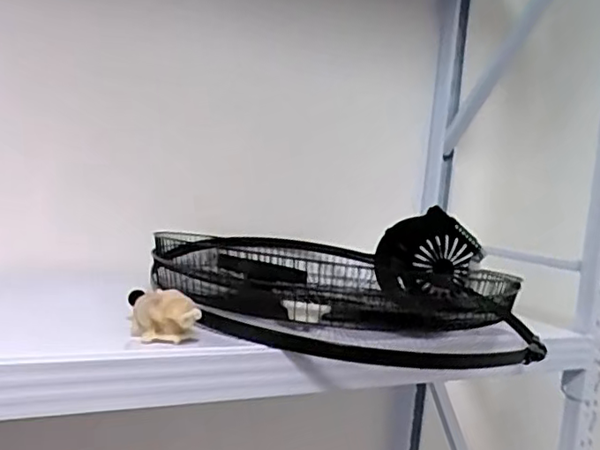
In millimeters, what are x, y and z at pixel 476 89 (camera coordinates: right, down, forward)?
(371, -284, 1229)

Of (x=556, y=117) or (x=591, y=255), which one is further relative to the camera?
(x=556, y=117)

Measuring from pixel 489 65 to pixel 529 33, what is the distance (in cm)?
9.4

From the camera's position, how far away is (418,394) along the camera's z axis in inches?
48.29

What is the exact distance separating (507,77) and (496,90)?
35 mm

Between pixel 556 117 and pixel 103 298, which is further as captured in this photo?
pixel 556 117

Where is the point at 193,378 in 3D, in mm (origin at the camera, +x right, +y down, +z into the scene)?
(-104, 149, 571)

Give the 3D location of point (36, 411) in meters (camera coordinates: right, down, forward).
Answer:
(-0.228, 0.162, 0.508)

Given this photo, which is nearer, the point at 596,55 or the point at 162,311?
the point at 162,311

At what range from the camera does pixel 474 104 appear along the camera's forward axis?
1.24 m

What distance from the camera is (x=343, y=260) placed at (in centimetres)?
108.5

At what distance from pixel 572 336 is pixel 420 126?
685 millimetres

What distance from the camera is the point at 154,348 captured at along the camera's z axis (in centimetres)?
57.8

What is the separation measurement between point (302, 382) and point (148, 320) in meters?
0.18

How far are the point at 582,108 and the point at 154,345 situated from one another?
1.23 metres

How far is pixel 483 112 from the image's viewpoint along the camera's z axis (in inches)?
52.04

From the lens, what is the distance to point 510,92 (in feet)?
4.25

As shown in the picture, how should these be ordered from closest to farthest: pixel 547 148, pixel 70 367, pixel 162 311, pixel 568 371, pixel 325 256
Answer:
1. pixel 70 367
2. pixel 162 311
3. pixel 568 371
4. pixel 325 256
5. pixel 547 148

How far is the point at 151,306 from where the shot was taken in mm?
591

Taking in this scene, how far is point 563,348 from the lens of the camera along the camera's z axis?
2.762 ft

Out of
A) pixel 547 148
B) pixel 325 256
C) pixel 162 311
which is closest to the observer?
pixel 162 311

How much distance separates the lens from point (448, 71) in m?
1.30

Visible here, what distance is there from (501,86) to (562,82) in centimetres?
18.8
